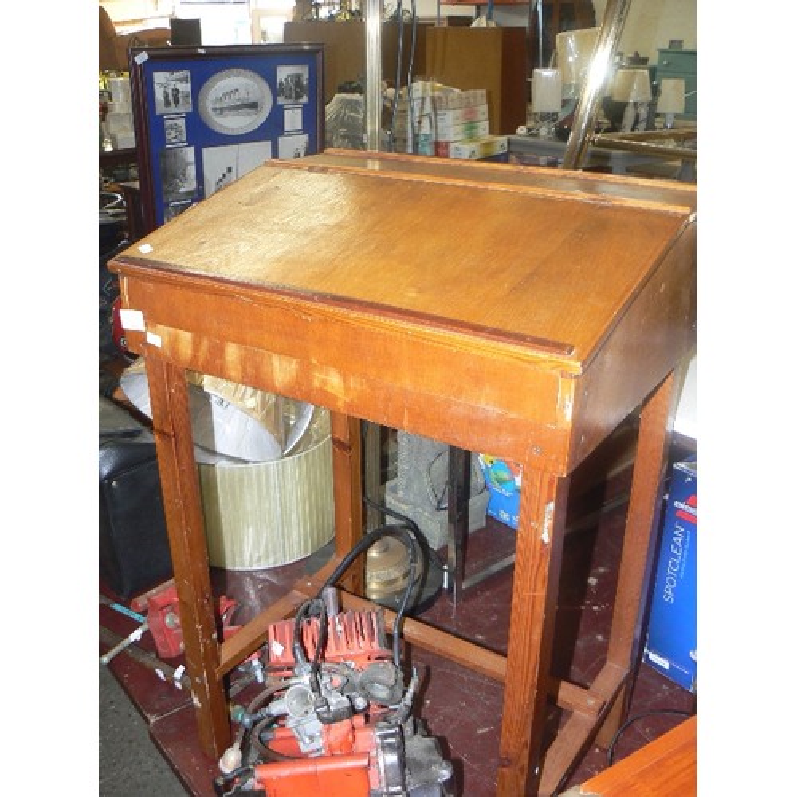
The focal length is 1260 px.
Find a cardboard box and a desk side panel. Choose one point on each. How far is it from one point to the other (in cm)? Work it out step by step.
Cardboard box: pixel (676, 585), depth: about 215.9 cm
Desk side panel: pixel (364, 367), depth: about 151.8 cm
Difference across the image: about 62.9 cm
Depth difference = 215.9 - 151.8 = 64.1 cm
Total distance = sqrt(difference across the image^2 + depth difference^2) = sqrt(62.9^2 + 64.1^2) = 89.8 cm
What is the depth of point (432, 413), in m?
1.484
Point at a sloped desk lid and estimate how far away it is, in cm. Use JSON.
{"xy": [435, 241], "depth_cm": 158.9}
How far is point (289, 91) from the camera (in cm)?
282.5
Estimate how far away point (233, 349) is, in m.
1.631
